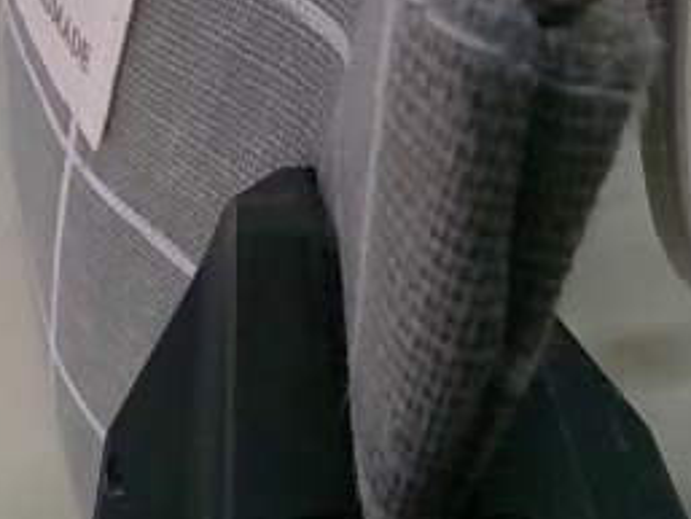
1. Tell me if the spot at (71, 71) is beyond 20 cm from the camera.
nope
2. Which is the far one, the spot at (410, 375) or the spot at (73, 84)?
the spot at (73, 84)
3. distance the spot at (512, 453) and the spot at (127, 270)
approximately 7.5 cm
